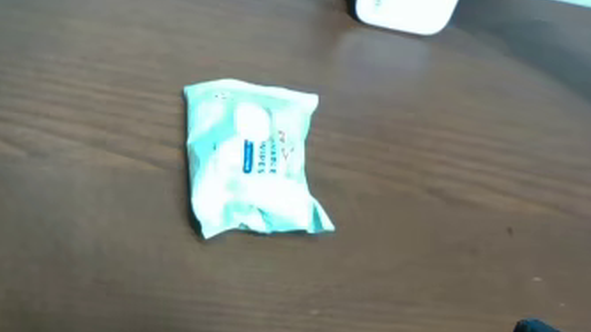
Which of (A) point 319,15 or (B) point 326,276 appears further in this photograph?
(A) point 319,15

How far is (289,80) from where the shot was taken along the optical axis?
0.41 metres

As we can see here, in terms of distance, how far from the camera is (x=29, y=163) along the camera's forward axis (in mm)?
286

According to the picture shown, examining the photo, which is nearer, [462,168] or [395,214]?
[395,214]

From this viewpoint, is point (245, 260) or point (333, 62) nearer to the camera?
point (245, 260)

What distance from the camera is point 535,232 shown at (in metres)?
0.38

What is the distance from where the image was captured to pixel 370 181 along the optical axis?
0.37 meters

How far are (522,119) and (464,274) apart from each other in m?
0.20

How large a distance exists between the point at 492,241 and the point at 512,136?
0.12 meters

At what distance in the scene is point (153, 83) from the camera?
1.193 feet

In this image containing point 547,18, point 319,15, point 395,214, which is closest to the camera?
point 395,214

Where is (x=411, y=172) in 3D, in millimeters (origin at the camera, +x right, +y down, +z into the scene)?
(73, 4, 385)

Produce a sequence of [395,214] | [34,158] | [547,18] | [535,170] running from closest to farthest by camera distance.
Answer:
[34,158] < [395,214] < [535,170] < [547,18]

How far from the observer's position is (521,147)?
0.45 metres

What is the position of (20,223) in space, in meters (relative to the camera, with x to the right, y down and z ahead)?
(-0.131, 0.027, 0.259)

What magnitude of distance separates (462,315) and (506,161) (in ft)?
0.51

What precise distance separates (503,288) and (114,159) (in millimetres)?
228

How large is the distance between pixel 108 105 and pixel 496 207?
0.25 metres

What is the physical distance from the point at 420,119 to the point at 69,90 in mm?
247

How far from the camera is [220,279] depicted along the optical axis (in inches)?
10.92

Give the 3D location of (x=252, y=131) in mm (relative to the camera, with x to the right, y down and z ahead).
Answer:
(-24, -19, 311)

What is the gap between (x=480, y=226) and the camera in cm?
37.0

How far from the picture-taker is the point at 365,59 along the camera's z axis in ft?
1.55
